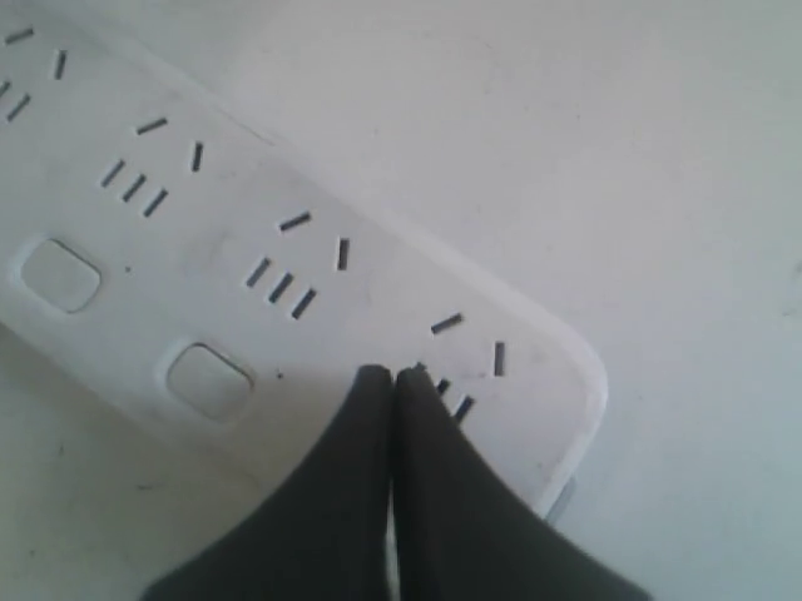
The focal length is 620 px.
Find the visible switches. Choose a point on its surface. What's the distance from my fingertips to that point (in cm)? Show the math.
Where the fingertips would meet: pixel (396, 436), depth ≈ 12.0 cm
Visible switches: pixel (208, 380), depth ≈ 15.2 cm
Ahead = object depth - fingertip depth = 15.2 - 12.0 = 3.2 cm
Right of the fingertips ≈ -4.6 cm
Down from the fingertips ≈ -0.6 cm
Straight-line distance = √(ahead² + right² + down²) = √(3.2² + (-4.6)² + (-0.6)²) = 5.6 cm
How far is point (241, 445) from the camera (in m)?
0.149
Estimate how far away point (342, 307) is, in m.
0.156
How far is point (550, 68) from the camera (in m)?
0.180
